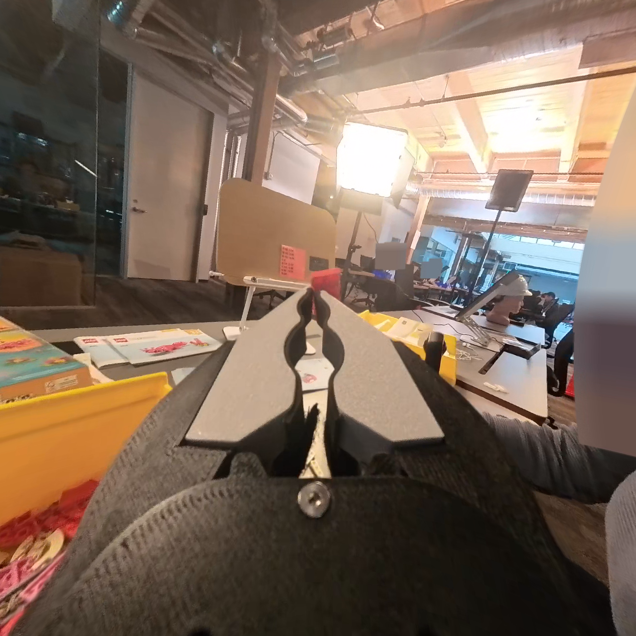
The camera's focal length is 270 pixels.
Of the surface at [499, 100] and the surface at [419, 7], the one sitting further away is the surface at [499, 100].
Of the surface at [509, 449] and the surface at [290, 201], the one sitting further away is the surface at [290, 201].
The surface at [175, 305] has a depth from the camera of 2.88 meters.
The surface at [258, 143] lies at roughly 2.89 meters from the camera.
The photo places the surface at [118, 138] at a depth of 3.21 meters.
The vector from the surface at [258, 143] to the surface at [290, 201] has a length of 2.79 meters.
